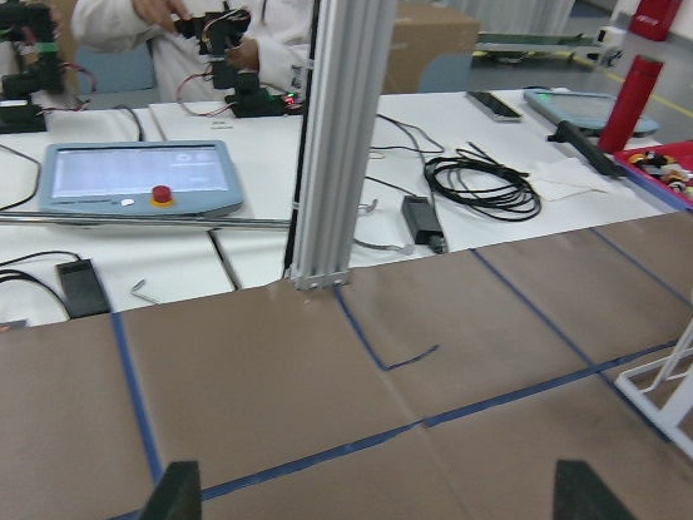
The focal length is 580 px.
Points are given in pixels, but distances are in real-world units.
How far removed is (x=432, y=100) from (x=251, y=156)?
23.05 inches

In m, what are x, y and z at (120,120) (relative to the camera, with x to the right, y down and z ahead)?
(-0.434, -0.267, 1.113)

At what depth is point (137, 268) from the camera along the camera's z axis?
0.784 metres

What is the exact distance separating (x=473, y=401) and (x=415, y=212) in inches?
16.92

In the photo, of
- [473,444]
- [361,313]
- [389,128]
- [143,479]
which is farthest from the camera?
[389,128]

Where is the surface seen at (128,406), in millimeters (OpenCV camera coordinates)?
(-200, 135, 530)

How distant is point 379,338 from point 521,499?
218 millimetres

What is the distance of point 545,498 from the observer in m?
0.528

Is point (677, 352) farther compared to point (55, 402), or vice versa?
point (677, 352)

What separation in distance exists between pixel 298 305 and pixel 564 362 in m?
0.313

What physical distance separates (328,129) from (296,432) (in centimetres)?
28.8

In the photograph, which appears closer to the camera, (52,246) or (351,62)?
(351,62)

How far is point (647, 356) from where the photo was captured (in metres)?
0.706

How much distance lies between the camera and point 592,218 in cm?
111.2

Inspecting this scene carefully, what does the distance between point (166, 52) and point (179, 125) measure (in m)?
0.390

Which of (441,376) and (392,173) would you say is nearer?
(441,376)

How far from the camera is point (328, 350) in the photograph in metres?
0.626

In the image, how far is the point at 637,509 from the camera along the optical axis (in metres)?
0.534

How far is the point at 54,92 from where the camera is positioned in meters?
1.060

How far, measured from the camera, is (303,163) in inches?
23.92

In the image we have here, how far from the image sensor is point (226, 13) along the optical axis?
118.3cm

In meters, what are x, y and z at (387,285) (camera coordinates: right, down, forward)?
(0.052, 0.032, 0.730)

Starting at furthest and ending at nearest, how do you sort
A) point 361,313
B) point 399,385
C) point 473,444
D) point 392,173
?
point 392,173, point 361,313, point 399,385, point 473,444
